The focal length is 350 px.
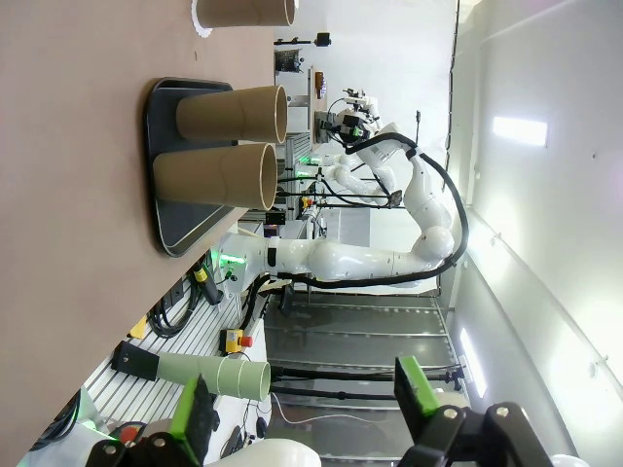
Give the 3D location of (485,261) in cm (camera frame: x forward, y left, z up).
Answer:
(341.6, -191.1, -20.9)

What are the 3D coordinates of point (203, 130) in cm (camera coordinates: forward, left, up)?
(46.9, 14.3, 15.6)

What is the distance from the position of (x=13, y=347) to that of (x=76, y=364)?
0.308 ft

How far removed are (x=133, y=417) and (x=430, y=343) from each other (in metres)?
3.631

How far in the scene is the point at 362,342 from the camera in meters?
3.693

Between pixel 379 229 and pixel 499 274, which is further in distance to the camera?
pixel 379 229

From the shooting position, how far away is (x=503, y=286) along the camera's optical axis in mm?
2980

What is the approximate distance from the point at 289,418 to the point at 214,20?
3.215 m

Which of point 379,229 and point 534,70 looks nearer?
point 534,70

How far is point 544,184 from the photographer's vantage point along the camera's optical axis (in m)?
2.447

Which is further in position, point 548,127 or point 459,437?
point 548,127

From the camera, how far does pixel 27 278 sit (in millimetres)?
240

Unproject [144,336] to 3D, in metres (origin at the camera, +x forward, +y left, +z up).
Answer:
(0.680, 0.341, -0.201)

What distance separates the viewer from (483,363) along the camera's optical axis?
3.138 metres

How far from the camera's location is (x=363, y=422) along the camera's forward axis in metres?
2.980

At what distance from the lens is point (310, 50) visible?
367.1 cm

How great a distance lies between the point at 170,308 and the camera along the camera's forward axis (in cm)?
77.6

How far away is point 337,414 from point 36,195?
10.870 feet

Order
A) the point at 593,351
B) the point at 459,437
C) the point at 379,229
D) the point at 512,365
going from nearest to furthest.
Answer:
1. the point at 459,437
2. the point at 593,351
3. the point at 512,365
4. the point at 379,229

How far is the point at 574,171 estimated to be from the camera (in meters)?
2.025

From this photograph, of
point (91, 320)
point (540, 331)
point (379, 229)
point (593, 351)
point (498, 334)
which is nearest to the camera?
point (91, 320)

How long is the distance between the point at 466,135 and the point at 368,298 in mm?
2420

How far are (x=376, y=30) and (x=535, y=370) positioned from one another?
3837 millimetres
